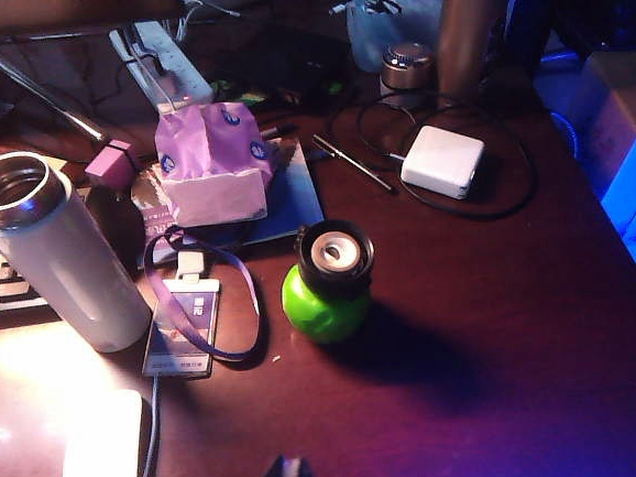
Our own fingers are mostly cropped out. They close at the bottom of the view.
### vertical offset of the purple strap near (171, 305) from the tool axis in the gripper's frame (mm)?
down by 197

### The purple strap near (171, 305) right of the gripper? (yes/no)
No

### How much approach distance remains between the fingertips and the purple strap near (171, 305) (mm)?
351

